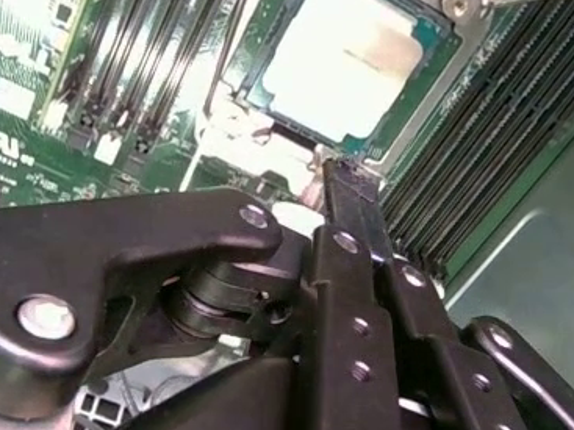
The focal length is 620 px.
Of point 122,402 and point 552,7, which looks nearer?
point 552,7

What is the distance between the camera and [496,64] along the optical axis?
8.35 inches

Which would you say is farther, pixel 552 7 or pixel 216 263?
pixel 552 7

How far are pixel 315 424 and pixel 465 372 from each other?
0.119 feet

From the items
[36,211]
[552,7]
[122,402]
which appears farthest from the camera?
[122,402]

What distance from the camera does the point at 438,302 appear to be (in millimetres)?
128

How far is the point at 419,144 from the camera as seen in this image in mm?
228

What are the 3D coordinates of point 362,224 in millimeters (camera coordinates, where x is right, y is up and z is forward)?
(17, -2, 144)

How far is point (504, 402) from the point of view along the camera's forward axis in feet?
0.311

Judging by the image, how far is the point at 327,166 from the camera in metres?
0.167

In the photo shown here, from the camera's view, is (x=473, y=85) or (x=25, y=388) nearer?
(x=25, y=388)

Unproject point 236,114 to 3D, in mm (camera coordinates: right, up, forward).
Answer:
(-17, 35, 218)

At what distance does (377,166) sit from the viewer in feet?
0.761

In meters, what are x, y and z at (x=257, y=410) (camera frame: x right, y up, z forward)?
(-0.004, -0.025, 0.078)

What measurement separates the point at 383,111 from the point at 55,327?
16.2cm

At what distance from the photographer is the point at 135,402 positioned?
303mm

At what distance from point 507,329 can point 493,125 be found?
0.364 ft

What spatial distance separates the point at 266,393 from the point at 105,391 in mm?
242

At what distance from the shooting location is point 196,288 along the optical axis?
0.363 ft

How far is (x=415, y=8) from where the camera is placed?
0.655 ft

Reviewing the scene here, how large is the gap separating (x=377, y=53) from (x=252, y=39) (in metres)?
0.041

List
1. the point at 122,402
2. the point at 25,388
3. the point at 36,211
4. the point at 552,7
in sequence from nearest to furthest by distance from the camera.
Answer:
the point at 25,388, the point at 36,211, the point at 552,7, the point at 122,402
